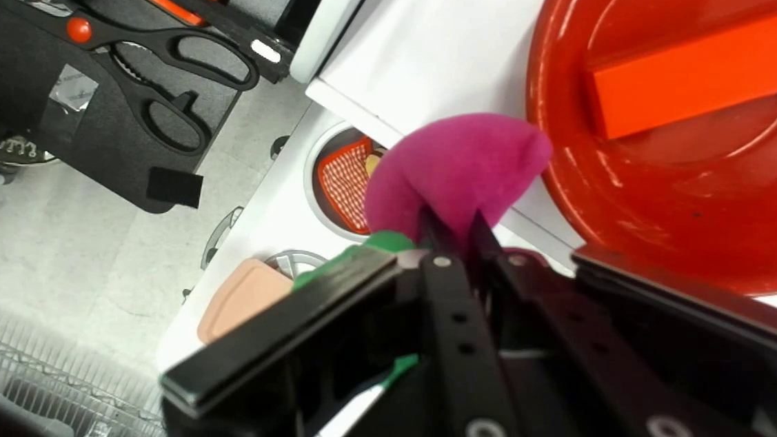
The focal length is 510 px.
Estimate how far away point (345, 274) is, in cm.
11.7
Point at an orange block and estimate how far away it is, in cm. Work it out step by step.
Location: (698, 72)
Opposite edges: (697, 39), (718, 109)
Size in the image = √((718 − 697)² + (109 − 39)²) = 73 px
Actual size ≈ 2.7 cm
Distance = focal length × actual size ÷ size in the image = 510 × 2.7 ÷ 73 = 18.9 cm
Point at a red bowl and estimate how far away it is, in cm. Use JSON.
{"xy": [691, 229], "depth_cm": 20.0}
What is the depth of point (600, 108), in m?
0.194
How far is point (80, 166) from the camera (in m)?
0.381
